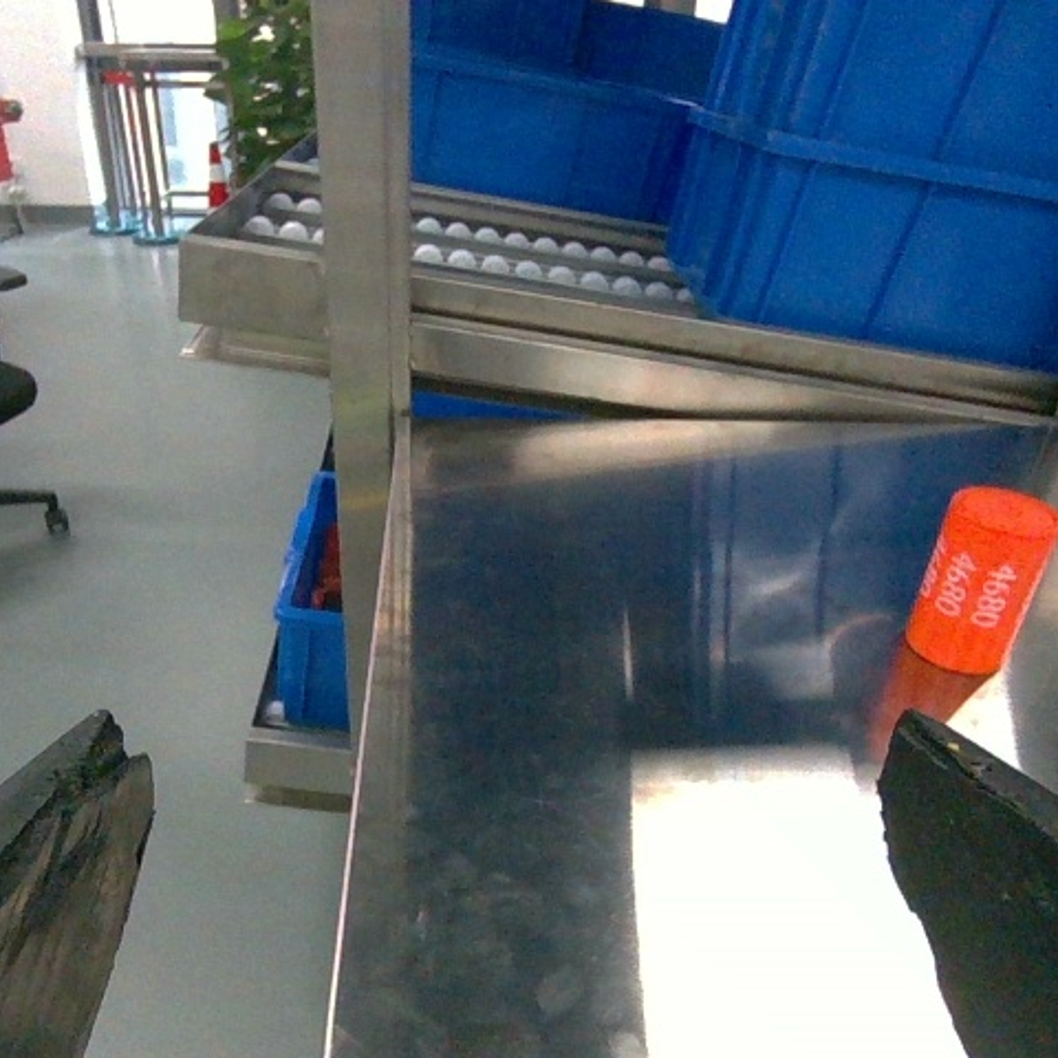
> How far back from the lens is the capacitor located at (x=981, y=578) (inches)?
16.6
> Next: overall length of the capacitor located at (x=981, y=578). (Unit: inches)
3.8
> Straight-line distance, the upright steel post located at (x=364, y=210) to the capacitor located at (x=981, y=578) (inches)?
18.3
